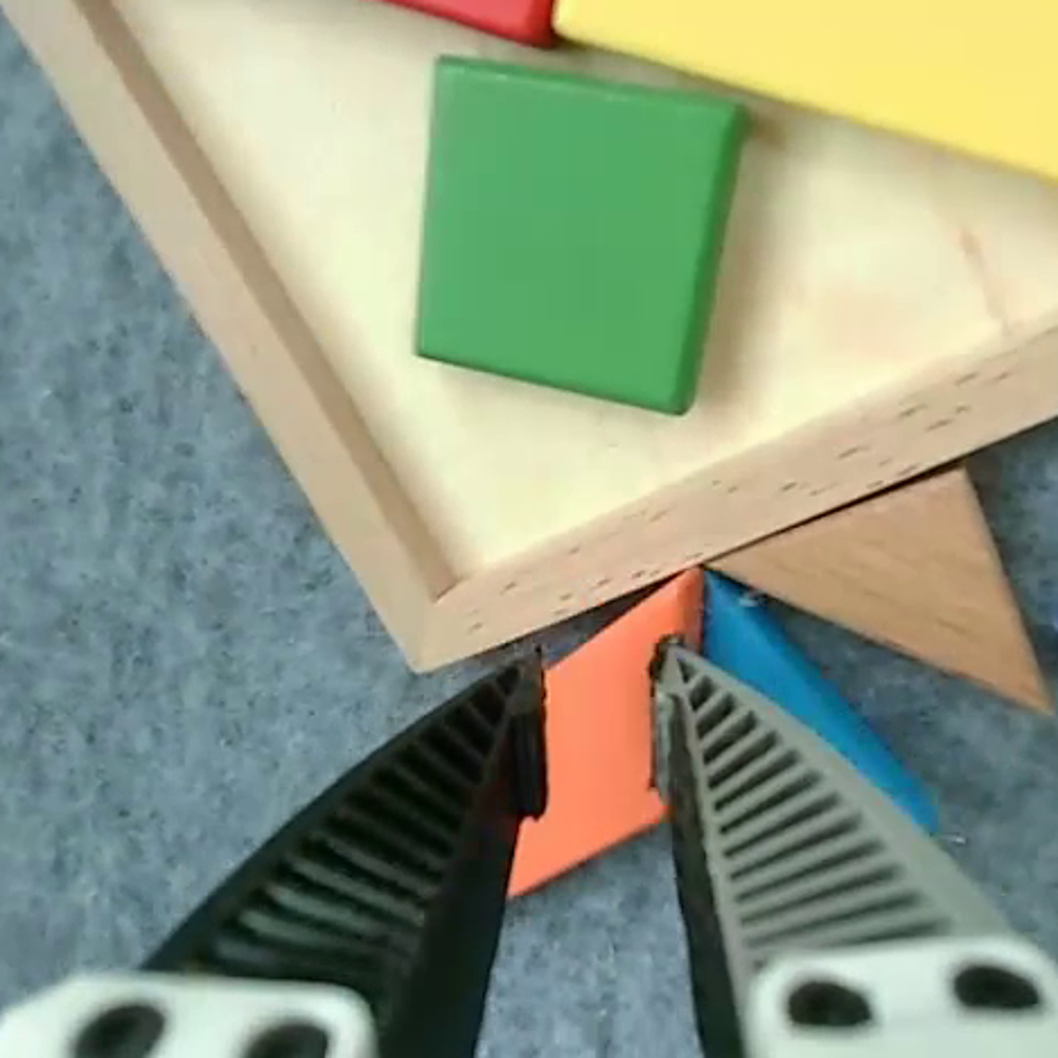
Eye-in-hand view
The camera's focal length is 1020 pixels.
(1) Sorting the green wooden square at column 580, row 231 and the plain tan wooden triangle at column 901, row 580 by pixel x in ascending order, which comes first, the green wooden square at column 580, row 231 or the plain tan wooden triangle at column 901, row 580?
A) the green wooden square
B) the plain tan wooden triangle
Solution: A) the green wooden square
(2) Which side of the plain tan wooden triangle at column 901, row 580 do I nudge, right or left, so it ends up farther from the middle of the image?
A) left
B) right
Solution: A) left
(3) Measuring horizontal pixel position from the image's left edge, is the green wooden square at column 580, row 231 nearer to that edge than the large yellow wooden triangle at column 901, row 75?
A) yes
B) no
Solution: A) yes
